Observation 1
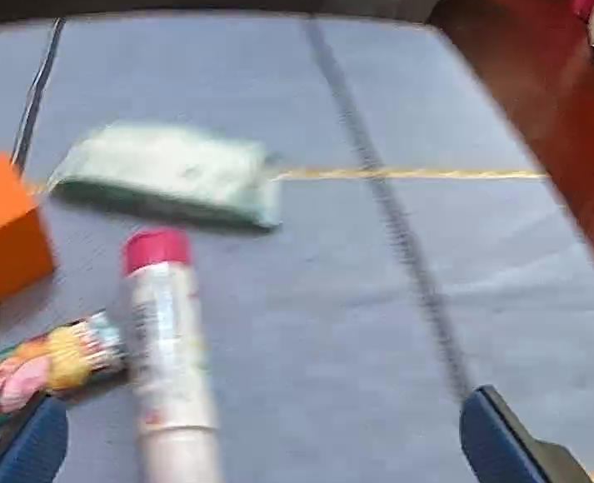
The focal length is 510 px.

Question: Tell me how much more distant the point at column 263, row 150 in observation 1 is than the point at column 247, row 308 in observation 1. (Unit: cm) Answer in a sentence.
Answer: The gap is 4.0 centimeters.

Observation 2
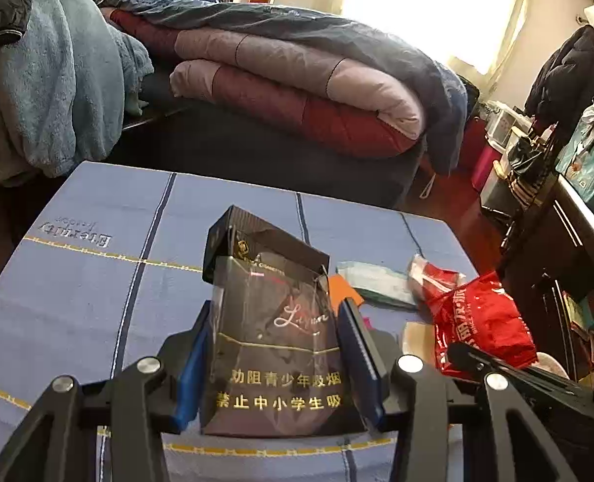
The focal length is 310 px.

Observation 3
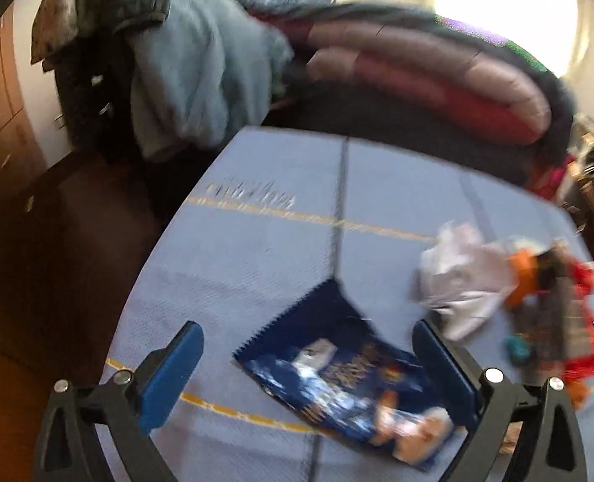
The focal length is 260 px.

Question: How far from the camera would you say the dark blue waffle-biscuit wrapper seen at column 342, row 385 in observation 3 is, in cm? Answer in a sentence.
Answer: Its depth is about 13.3 centimeters.

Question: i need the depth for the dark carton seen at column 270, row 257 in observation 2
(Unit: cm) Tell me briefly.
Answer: Approximately 12.7 centimeters.

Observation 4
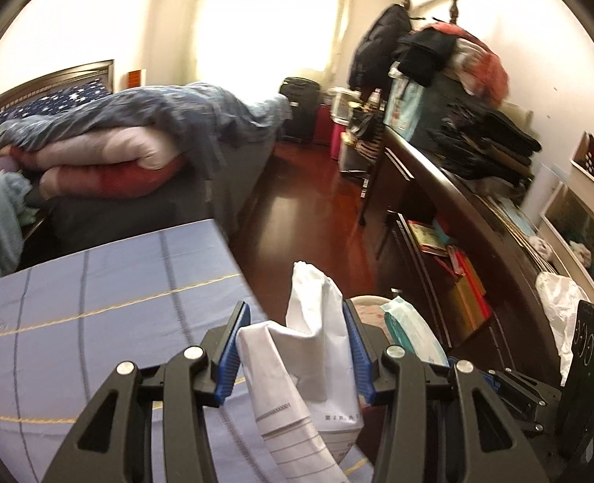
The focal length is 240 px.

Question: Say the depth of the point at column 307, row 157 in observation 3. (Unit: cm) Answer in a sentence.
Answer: The depth is 28.2 centimeters.

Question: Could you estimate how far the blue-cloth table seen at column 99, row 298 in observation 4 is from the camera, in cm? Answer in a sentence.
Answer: It's 27.0 centimeters away.

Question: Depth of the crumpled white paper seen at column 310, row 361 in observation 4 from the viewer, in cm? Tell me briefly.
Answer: Close to 7.9 centimeters.

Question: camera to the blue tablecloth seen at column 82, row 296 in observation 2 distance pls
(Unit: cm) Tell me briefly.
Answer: Depth: 20.8 centimeters.

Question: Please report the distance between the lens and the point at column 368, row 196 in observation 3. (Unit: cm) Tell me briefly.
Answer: 24.2 centimeters, roughly.

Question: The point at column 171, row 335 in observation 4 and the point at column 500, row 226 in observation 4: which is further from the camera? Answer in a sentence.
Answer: The more distant is the point at column 500, row 226 in observation 4.

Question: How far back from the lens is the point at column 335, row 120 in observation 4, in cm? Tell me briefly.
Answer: Estimated at 210.4 centimeters.

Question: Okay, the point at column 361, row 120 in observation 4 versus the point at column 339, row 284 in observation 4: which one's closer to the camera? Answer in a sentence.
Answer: The point at column 339, row 284 in observation 4 is closest.

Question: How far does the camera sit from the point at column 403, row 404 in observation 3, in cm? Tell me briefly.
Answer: Depth: 12.1 centimeters.

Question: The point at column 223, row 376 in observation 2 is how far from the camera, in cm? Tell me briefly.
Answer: Around 8.4 centimeters.

